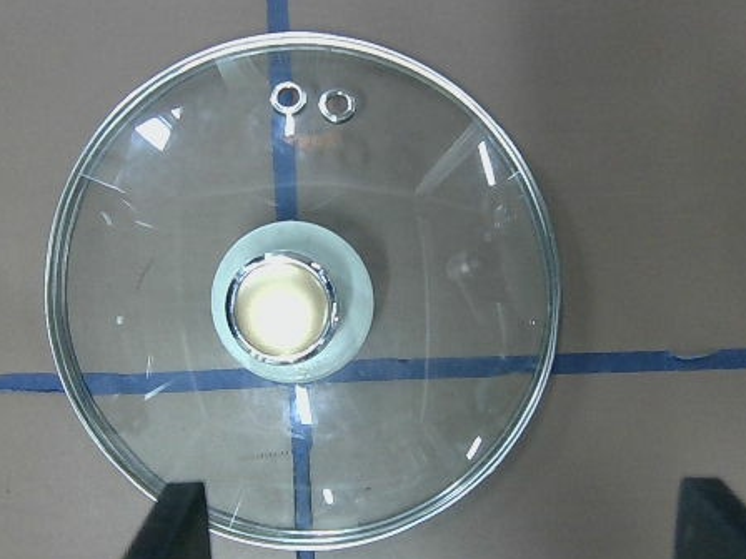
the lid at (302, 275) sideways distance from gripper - left by 47 mm
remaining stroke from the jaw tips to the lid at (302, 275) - 149 mm
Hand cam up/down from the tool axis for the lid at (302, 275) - up
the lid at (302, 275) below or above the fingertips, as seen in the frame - above
